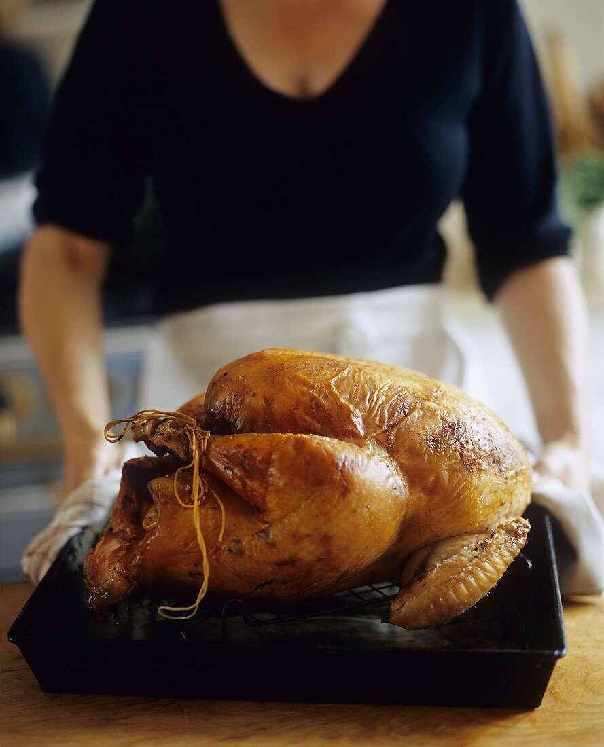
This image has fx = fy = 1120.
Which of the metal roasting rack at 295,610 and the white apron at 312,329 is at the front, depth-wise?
Between the metal roasting rack at 295,610 and the white apron at 312,329, the one closer to the camera is the metal roasting rack.
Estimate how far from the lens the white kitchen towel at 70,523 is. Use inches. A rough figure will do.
The white kitchen towel at 70,523 lies at roughly 37in from the camera.
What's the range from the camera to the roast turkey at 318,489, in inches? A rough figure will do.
From where the picture was taken, the roast turkey at 318,489 is about 32in away.
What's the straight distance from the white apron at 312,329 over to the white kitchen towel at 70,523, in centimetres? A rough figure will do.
A straight line from the white apron at 312,329 to the white kitchen towel at 70,523 would be 43cm long.
